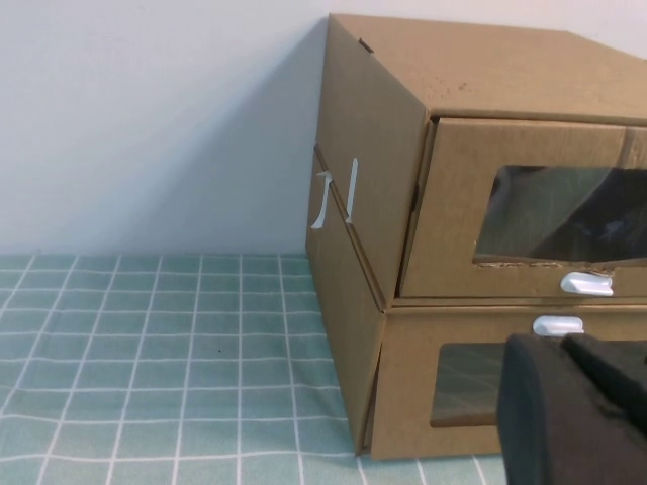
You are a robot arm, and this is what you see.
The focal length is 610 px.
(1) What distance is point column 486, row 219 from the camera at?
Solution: 411 millimeters
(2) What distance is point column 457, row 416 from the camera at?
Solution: 496 millimeters
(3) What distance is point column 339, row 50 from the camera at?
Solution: 606 millimeters
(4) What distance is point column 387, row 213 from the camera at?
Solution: 435 millimeters
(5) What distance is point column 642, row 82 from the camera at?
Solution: 483 millimeters
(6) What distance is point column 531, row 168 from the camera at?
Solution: 396 millimeters
